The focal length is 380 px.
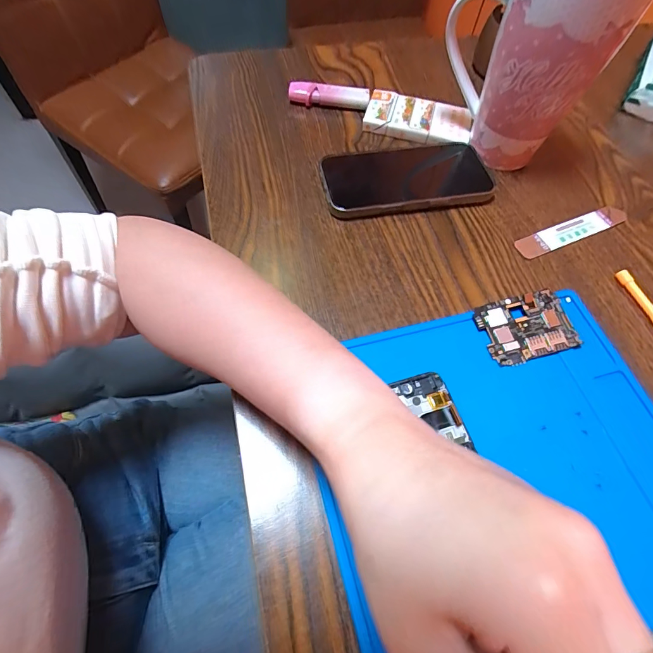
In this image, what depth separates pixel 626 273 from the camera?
1.009 ft

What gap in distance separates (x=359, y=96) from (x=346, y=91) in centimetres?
1.4

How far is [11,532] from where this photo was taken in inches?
7.78

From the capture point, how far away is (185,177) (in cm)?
79.5

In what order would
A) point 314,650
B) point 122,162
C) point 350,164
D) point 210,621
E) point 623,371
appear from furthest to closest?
1. point 122,162
2. point 350,164
3. point 210,621
4. point 623,371
5. point 314,650

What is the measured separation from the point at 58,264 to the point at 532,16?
0.35 m

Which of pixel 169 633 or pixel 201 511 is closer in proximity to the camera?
pixel 169 633

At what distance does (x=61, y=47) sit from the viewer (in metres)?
0.91

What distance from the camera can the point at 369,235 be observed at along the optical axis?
0.32 m

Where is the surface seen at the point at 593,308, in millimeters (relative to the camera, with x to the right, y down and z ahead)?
(207, -14, 298)

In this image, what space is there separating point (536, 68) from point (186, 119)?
77.4 centimetres

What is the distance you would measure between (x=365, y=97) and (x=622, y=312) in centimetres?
31.0

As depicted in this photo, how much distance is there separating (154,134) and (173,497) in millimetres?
763

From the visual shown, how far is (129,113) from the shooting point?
0.86 m

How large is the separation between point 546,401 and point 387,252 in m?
0.16

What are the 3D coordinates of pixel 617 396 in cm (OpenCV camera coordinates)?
(19.7, 4.7, 26.0)

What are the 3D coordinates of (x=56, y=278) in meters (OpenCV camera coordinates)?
(-0.154, -0.028, 0.214)

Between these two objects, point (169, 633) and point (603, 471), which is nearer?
point (603, 471)

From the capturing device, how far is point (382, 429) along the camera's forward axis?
147 mm

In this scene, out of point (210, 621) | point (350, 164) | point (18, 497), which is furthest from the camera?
point (350, 164)

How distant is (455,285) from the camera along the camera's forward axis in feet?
0.98

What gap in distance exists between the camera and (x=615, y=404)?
257 mm

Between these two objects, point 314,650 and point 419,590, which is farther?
point 314,650
